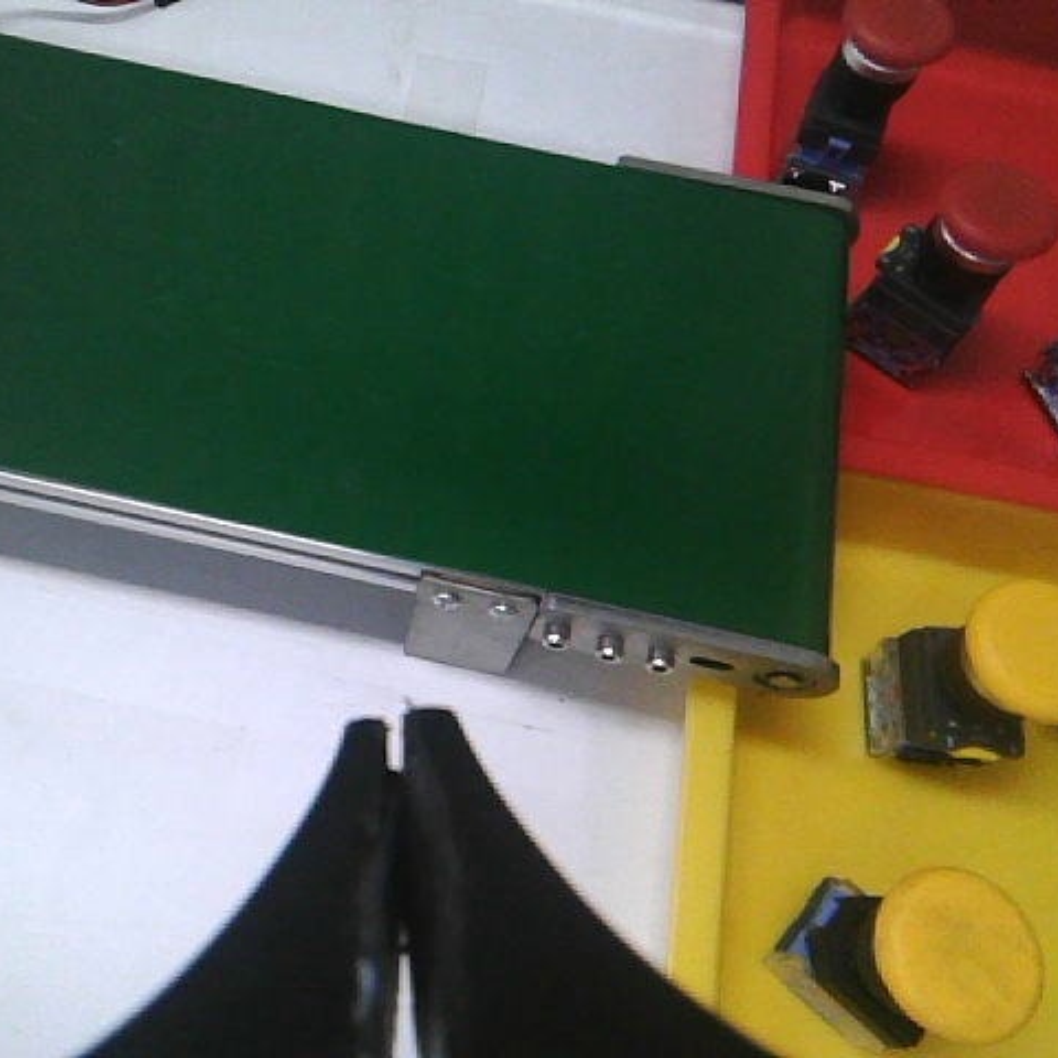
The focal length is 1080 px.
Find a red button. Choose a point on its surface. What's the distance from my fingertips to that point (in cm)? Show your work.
Where the fingertips would meet: at (419, 801), depth ~ 11.7 cm
Red button: at (900, 34), depth ~ 37.2 cm
Forward = object depth - fingertip depth = 37.2 - 11.7 = 25.5 cm
Right of the fingertips ~ 17.0 cm
Down from the fingertips ~ -19.1 cm
Total distance = sqrt(forward**2 + right**2 + down**2) = sqrt(25.5**2 + 17.0**2 + (-19.1)**2) = 36.1 cm
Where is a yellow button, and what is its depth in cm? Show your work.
Position in the image: (955, 946)
Edge pixels: (904, 1010), (1013, 901)
Apparent size = sqrt((1013 - 904)**2 + (1010 - 901)**2) = 154 px
True size ~ 3.7 cm
Depth = focal length * true size / apparent size = 1080 * 3.7 / 154 = 25.9 cm
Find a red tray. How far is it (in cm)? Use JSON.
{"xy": [1012, 93], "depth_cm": 47.0}
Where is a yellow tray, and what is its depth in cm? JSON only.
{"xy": [807, 810], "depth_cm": 33.6}
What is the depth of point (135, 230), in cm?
32.7
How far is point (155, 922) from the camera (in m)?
0.312
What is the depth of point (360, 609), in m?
0.353
